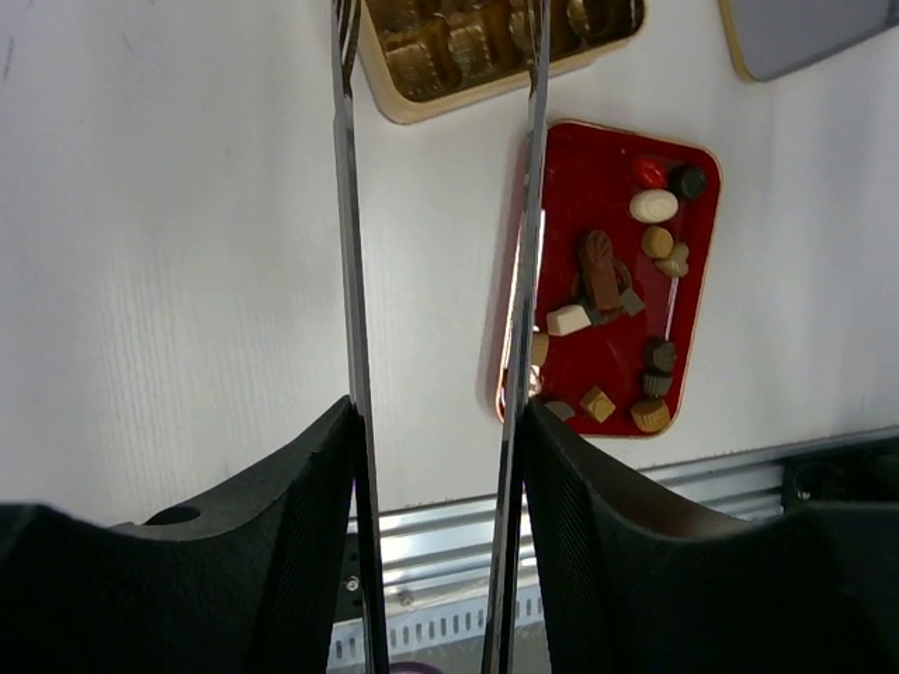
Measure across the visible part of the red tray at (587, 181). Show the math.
True span ≈ 23.9 cm
Edge pixels: (612, 435), (636, 134)
Span in pixels = √((636 - 612)² + (435 - 134)²) = 302 px
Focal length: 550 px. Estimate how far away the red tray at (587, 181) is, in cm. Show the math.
Depth = focal length · true span / span in pixels = 550 · 23.9 / 302 = 43.5 cm
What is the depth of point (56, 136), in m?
0.332
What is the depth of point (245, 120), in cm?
35.8
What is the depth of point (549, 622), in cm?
10.0
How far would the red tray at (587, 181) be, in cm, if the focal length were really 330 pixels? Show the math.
Depth = focal length · true span / span in pixels = 330 · 23.9 / 302 = 26.1 cm
